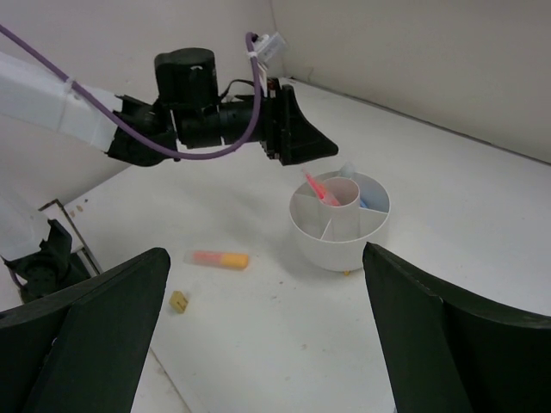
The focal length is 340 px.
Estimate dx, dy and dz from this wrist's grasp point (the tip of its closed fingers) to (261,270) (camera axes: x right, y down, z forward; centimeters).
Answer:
(-2.1, 8.1, 40.7)

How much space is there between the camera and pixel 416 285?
0.09 metres

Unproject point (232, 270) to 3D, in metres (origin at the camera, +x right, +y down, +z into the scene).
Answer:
(-0.074, 0.102, 0.566)

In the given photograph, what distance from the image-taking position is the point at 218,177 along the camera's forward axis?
744 millimetres

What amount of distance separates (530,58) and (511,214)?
0.848 ft

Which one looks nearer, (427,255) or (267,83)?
(267,83)

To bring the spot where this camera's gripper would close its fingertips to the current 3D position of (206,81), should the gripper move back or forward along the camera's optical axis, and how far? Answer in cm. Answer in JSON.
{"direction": "forward", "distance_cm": 22.7}

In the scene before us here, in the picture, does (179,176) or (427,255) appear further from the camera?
(179,176)

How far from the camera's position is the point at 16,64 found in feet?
1.12

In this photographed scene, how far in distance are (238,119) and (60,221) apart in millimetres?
548

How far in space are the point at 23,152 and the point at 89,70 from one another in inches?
8.56

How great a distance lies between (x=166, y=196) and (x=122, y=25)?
0.37m

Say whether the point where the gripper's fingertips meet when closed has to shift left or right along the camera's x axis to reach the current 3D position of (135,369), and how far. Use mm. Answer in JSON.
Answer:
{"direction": "left", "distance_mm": 43}

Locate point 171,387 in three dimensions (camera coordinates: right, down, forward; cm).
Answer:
(-14.1, 23.9, 45.1)

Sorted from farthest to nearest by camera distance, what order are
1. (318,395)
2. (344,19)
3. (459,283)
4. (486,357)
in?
(344,19) > (459,283) > (318,395) > (486,357)

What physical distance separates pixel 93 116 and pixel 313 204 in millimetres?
306

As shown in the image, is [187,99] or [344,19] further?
[344,19]

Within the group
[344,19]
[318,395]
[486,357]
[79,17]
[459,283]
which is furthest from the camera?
[344,19]

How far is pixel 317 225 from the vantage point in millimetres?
516

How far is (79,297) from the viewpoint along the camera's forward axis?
0.09 meters

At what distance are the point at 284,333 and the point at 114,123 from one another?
13.58 inches

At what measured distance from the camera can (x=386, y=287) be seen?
0.12 metres

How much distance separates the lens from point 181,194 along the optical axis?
72.8cm

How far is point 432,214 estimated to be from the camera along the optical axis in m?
0.57

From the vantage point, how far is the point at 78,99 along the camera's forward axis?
1.193ft

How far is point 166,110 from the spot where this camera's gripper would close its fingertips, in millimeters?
306

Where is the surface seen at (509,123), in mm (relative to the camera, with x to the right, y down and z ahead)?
(439, -162, 636)
